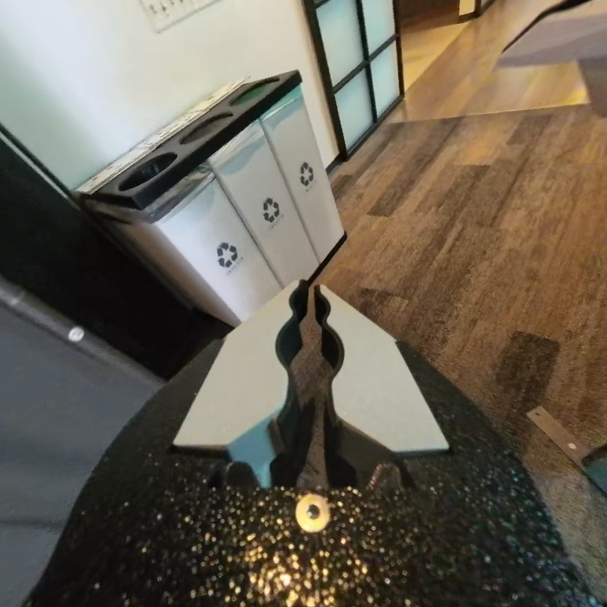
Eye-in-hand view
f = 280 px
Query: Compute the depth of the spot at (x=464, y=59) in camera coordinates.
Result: About 103.6 in
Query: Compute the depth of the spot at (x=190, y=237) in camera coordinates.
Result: About 36.9 in
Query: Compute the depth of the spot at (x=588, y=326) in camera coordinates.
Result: About 35.1 in
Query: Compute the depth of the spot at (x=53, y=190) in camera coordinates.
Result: About 36.5 in
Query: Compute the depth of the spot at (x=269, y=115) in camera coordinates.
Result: About 40.7 in
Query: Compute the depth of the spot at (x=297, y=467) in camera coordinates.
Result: About 36.4 in
